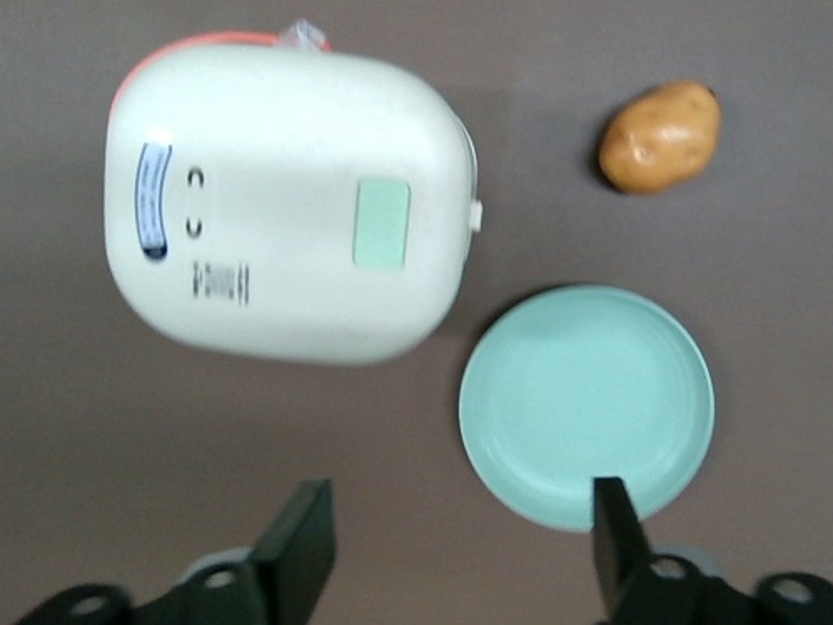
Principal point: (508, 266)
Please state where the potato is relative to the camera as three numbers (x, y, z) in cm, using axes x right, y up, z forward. (10.2, 8.3, 43.8)
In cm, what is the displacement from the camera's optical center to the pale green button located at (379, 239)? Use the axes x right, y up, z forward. (-6.4, 1.3, 31.9)
